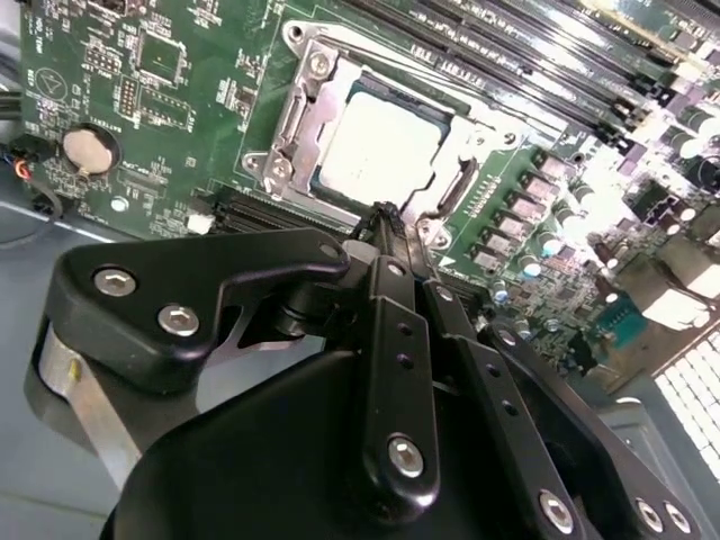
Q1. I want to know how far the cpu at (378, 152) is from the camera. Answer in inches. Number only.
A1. 7.2

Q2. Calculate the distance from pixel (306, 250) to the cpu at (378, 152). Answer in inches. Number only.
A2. 3.4

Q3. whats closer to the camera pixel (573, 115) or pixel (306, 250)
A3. pixel (306, 250)

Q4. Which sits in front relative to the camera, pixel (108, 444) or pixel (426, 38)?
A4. pixel (108, 444)

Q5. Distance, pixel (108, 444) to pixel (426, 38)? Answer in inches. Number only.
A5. 6.3

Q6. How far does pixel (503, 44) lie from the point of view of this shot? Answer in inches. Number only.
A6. 6.4

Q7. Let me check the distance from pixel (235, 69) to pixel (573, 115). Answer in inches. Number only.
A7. 5.3

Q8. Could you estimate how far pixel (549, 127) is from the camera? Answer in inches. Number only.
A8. 7.2

